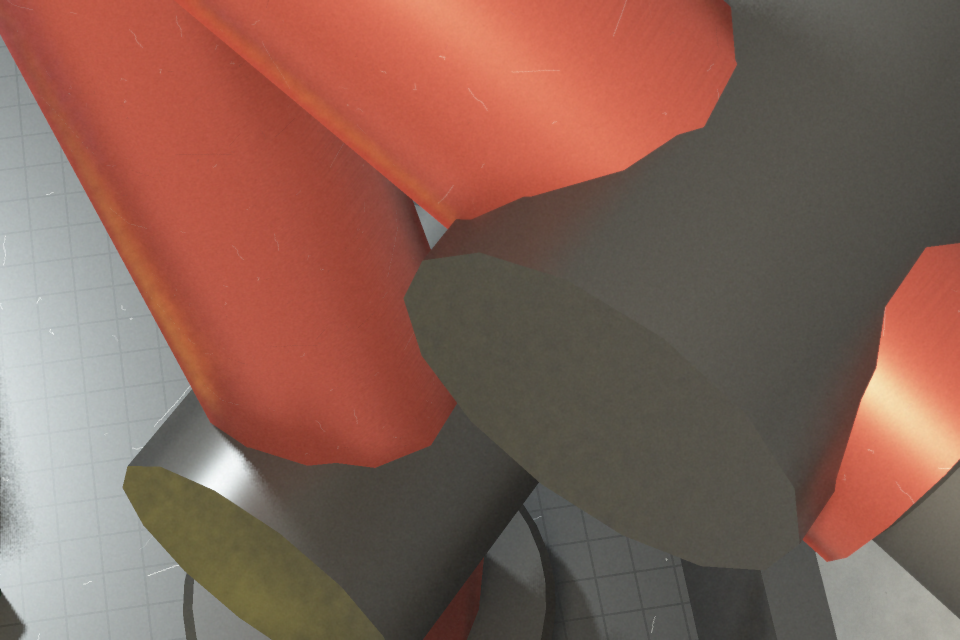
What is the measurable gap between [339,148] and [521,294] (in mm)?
119

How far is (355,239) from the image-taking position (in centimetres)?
62.4

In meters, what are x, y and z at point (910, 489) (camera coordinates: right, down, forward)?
(0.097, 0.038, 0.512)

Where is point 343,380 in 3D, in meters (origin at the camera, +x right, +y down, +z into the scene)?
(-0.039, 0.017, 0.656)

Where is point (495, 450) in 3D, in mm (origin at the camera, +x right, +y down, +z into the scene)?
(5, 41, 713)

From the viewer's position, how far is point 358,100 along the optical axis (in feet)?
1.648

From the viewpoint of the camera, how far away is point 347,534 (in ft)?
2.236

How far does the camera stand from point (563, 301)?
49.2cm

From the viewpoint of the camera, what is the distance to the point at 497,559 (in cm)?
88.0

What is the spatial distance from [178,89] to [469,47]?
9.9cm

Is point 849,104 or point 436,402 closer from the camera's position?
point 849,104

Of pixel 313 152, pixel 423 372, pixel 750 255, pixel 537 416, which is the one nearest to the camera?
pixel 750 255

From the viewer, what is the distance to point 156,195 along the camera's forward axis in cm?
58.9

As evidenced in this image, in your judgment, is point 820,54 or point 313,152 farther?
point 313,152

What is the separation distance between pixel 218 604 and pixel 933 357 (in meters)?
0.423

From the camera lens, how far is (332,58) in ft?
1.627

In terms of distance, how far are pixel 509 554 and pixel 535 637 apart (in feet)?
0.115

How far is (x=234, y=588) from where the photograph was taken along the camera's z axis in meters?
0.749

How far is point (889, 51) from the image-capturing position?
0.515 meters

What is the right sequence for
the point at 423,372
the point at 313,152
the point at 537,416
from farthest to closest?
the point at 423,372 > the point at 313,152 > the point at 537,416

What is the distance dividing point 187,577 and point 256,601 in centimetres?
13.6

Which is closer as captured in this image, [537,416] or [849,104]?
[849,104]

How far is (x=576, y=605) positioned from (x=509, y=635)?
0.052 metres
